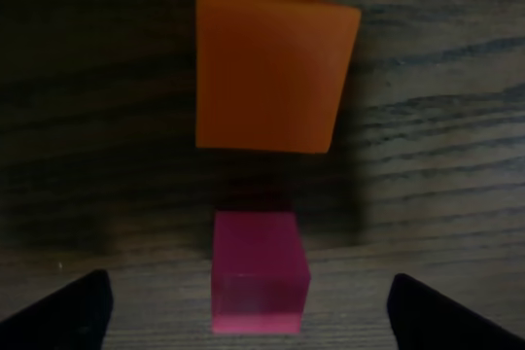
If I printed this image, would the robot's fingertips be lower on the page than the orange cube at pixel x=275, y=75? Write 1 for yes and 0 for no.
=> 1
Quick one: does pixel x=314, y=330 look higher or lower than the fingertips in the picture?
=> lower
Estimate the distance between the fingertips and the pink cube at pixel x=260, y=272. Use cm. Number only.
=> 1.8
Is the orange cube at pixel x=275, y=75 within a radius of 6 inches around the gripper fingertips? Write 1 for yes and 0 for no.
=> 1
